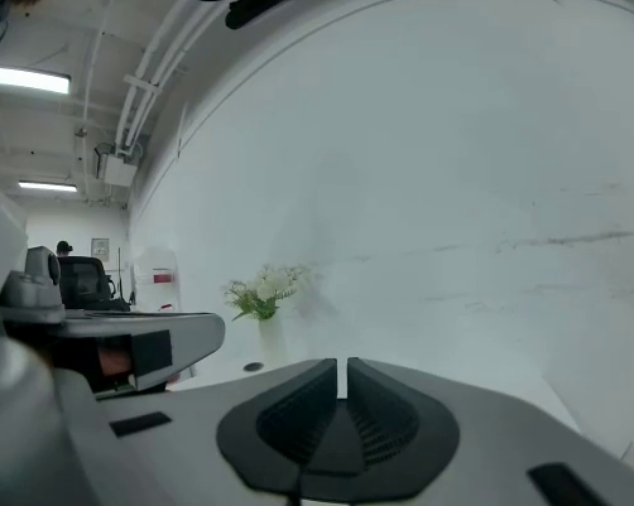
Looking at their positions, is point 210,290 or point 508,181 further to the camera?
point 210,290

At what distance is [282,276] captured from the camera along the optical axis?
47.0 cm

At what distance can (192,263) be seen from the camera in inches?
38.66

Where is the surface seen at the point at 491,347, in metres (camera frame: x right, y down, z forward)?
(0.356, 0.193, 0.270)

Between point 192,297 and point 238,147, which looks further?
point 192,297

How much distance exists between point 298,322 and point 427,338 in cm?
35.5

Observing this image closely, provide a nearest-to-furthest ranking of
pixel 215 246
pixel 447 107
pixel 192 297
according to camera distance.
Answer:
pixel 447 107
pixel 215 246
pixel 192 297

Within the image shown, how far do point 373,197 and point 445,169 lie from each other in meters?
0.175

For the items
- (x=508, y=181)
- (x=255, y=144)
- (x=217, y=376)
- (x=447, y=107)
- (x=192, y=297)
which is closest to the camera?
(x=508, y=181)

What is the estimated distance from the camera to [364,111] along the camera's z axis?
460 mm

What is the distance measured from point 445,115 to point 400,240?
0.328 m

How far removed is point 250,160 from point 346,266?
0.581m

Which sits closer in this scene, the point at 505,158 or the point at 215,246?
the point at 505,158

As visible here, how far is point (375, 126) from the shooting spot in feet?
1.444

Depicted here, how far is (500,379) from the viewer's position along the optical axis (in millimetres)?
245

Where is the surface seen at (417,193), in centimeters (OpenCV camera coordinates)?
(21.7, -13.4, 37.9)

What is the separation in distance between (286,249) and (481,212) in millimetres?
513

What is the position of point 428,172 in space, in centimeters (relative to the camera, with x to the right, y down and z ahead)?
(24.2, -18.4, 36.6)

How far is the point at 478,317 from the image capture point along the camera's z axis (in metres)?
0.295

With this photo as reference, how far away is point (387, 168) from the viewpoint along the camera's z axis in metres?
0.420

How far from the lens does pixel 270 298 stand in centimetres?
42.4

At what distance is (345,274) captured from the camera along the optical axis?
0.468 meters

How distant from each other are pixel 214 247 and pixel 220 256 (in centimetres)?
7.4
